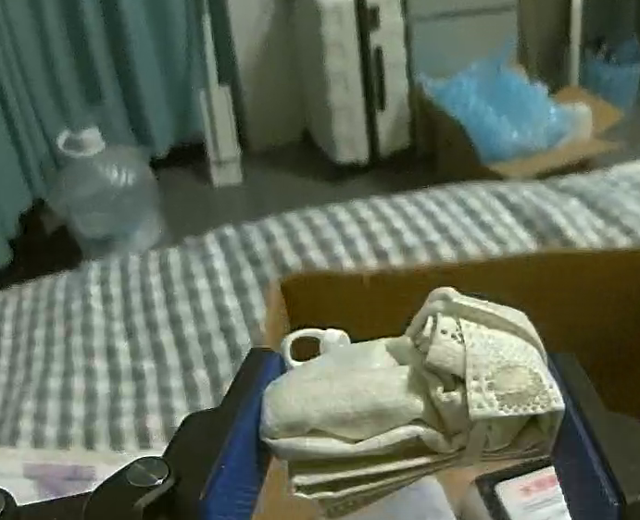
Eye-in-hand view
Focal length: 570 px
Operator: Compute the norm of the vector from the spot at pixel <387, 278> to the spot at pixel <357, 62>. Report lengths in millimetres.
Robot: 1520 mm or so.
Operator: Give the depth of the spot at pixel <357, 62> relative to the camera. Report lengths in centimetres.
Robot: 165 cm or so.
